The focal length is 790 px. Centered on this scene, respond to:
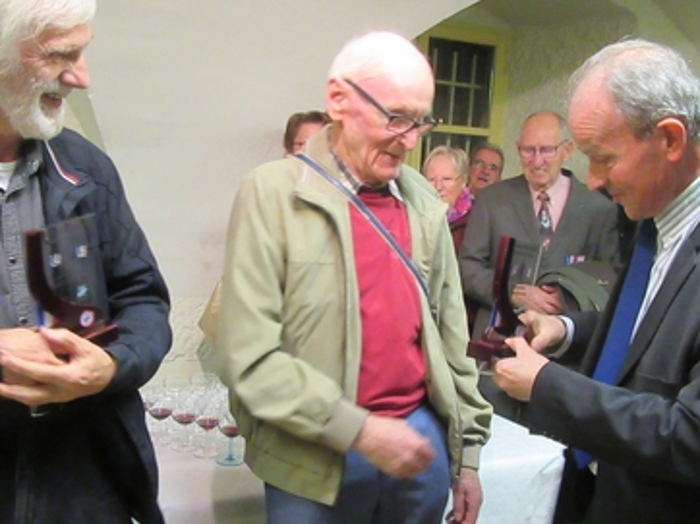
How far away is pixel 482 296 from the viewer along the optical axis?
268cm

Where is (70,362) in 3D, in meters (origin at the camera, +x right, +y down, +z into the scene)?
(-0.41, 0.15, 1.16)

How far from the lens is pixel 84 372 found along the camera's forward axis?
1.16 m

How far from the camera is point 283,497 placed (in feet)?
4.93

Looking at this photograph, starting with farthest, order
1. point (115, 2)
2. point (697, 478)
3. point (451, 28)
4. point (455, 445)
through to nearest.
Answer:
point (451, 28), point (115, 2), point (455, 445), point (697, 478)

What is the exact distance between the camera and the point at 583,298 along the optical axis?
1877 mm

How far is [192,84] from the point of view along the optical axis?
316 centimetres

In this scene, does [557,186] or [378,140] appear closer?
[378,140]

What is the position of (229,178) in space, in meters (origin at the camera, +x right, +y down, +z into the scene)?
(-0.51, -0.35, 3.39)

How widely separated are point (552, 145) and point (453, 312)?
1.40 meters

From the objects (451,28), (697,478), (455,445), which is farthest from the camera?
(451,28)

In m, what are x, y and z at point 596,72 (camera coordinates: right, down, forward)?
(0.40, -0.30, 1.29)

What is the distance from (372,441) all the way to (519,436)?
1.01 meters

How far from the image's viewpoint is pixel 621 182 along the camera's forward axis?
1.30 m

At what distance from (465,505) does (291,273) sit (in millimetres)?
697

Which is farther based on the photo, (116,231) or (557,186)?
(557,186)

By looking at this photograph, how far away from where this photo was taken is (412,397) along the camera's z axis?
1.57 metres

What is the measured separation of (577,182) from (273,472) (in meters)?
1.90

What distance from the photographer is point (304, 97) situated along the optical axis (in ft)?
11.0

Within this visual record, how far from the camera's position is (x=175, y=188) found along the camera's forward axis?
3.33m

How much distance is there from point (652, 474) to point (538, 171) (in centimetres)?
183

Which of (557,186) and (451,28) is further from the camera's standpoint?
(451,28)

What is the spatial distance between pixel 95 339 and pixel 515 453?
1306mm
